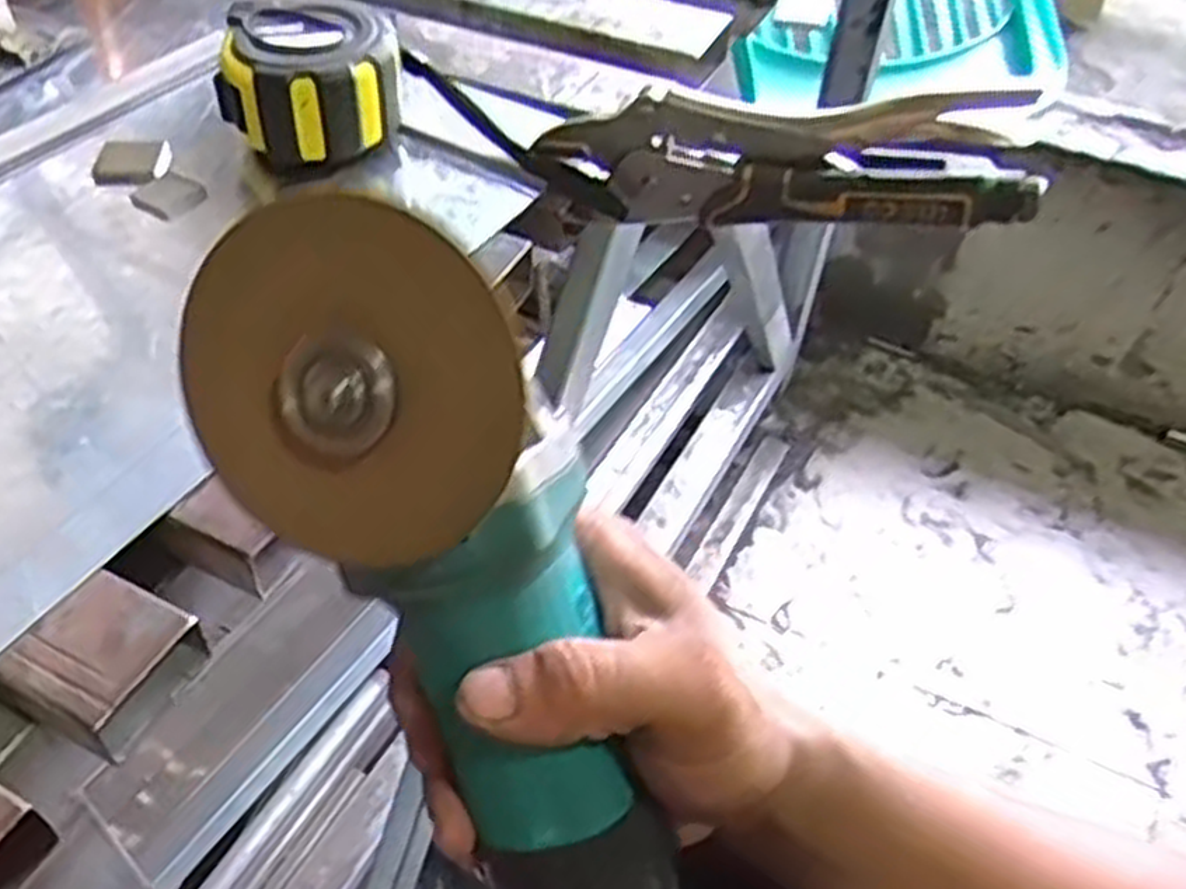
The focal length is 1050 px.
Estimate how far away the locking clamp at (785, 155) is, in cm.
43.9
